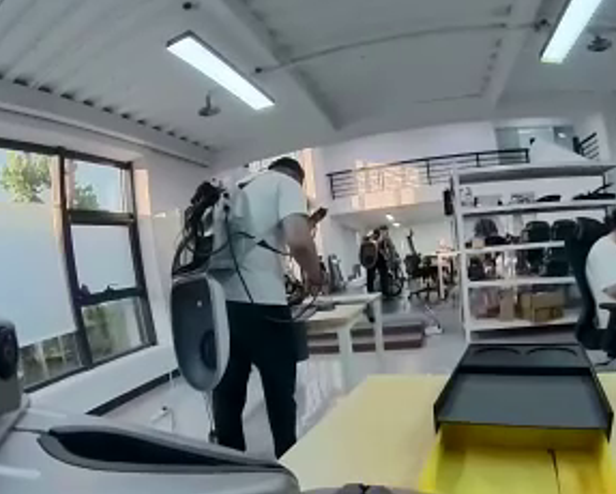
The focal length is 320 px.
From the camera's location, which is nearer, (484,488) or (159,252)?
(484,488)

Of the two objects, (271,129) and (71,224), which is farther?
(271,129)

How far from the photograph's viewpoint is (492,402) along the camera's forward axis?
0.994 metres

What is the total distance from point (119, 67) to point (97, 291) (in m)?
5.960

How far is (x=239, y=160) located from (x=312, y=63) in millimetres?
5390

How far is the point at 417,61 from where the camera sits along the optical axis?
8.382 metres

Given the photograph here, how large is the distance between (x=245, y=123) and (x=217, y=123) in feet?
3.049

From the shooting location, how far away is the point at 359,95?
10229 millimetres

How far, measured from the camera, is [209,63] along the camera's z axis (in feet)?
21.847

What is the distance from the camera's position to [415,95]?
33.518ft

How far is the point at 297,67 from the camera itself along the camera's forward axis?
868.1 centimetres

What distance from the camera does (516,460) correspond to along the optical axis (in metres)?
0.774

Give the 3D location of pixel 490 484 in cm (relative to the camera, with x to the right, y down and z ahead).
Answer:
(54.7, 71.2, 71.3)

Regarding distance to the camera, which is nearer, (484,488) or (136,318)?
(484,488)

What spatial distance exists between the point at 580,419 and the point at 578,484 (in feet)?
0.739

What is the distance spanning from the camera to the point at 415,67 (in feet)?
28.521

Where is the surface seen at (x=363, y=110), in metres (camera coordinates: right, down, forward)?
(1.794, -4.755, 11.141)

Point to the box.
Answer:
(522, 394)
